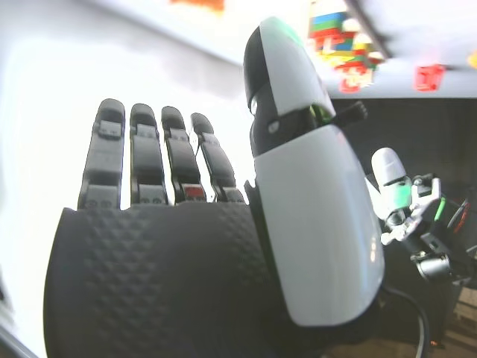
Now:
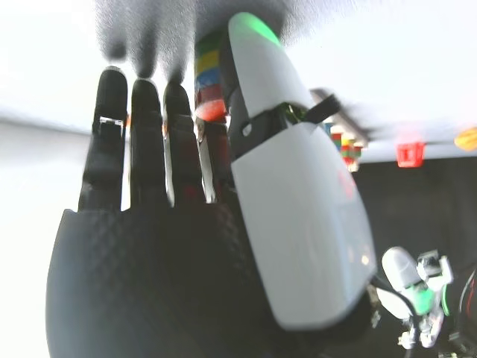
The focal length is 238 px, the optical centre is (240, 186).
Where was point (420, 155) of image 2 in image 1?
[439, 80]
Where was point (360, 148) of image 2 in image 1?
[376, 62]
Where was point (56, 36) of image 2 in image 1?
out of view
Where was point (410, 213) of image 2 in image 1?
[425, 156]
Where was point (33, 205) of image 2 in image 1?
[92, 78]
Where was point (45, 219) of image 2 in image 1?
[101, 92]
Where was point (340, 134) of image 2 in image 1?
[353, 33]
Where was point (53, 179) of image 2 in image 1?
[107, 59]
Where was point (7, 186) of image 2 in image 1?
[74, 57]
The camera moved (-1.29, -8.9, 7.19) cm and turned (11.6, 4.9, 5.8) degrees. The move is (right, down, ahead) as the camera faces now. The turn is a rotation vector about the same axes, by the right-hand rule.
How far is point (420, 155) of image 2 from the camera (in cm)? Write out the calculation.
Same point in image 1: (439, 80)
Lens distortion: too large to triangulate
Depth ~ 43.3 cm
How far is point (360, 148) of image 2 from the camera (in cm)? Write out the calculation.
Same point in image 1: (376, 62)
Lens distortion: too large to triangulate
Depth ~ 38.5 cm
